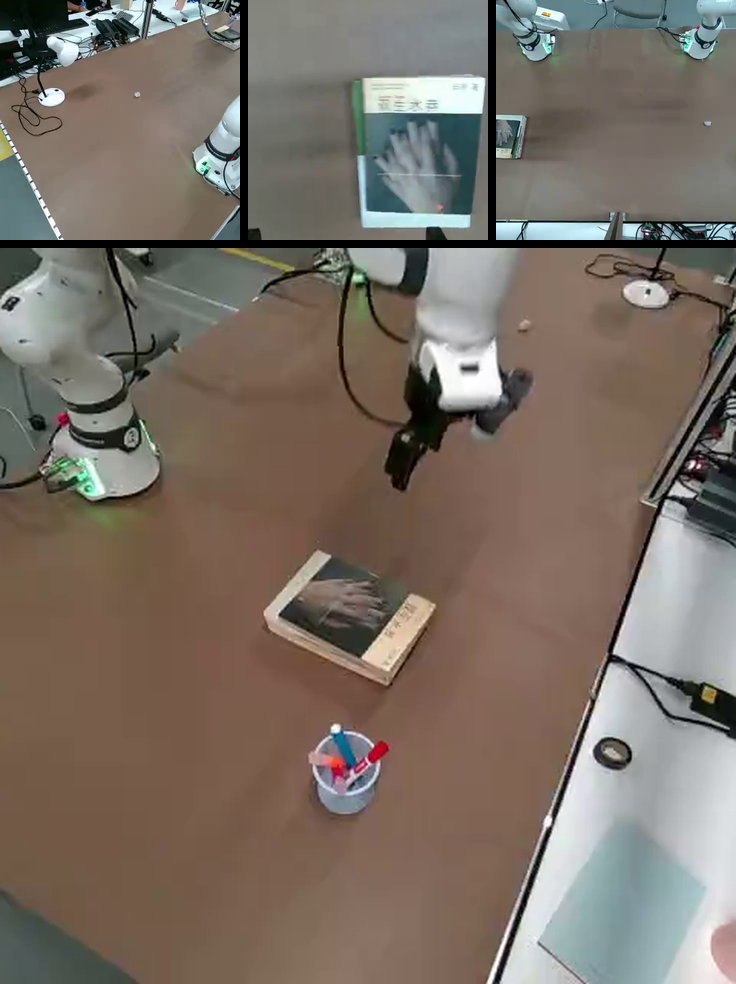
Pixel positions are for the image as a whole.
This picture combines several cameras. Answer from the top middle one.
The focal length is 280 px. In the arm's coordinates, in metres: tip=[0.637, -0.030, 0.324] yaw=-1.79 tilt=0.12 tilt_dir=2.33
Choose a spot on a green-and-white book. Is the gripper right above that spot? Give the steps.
Green-and-white book: pixel (360, 130)
Going straight down, the gripper lands at: (368, 129)
Gap right in the image ≈ -0.013 m
Gap up in the image ≈ -0.005 m
Image right, in the arm's axes = (cos(yaw), sin(yaw)) = (cos(-1.79), sin(-1.79)) = (-0.217, -0.976)
Image up, in the arm's axes = (-sin(yaw), cos(yaw)) = (0.976, -0.217)
Move = gap right * image right + gap up * image up = -0.013 * (-0.217, -0.976) + (-0.005) * (0.976, -0.217) = (-0.002, 0.014) m
New position = tip + move = (0.637, -0.030) + (-0.002, 0.014) = (0.635, -0.016) m
Length of the move = sqrt((-0.002)^2 + 0.014^2) = 0.014 m
Lined up (within 0.02 m)? 0.014 < 0.02, so yes
